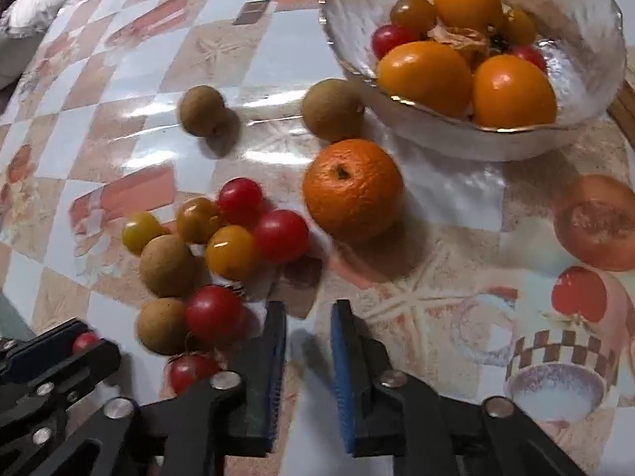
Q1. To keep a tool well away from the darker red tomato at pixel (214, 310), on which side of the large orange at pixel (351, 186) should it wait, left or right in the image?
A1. right

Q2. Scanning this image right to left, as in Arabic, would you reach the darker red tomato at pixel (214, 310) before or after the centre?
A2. after

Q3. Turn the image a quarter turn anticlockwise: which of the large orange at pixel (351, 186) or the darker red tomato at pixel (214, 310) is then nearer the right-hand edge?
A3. the darker red tomato

